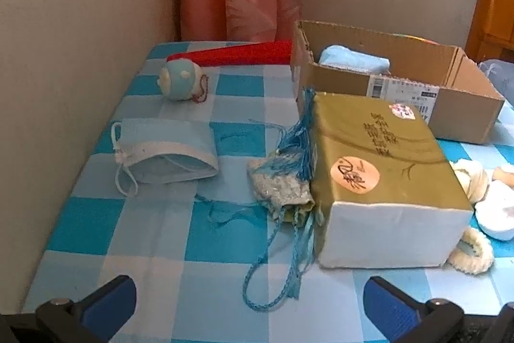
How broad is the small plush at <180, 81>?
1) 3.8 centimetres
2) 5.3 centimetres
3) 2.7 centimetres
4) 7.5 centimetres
2) 5.3 centimetres
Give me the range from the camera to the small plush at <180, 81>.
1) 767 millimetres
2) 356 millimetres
2) 356 millimetres
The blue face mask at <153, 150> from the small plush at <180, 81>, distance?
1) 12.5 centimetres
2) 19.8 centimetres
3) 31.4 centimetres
1) 12.5 centimetres
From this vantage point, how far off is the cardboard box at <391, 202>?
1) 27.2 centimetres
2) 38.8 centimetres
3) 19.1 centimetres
3) 19.1 centimetres
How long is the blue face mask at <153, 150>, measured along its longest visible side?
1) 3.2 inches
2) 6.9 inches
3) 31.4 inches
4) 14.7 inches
1) 3.2 inches
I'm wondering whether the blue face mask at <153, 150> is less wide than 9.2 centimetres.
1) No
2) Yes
2) Yes
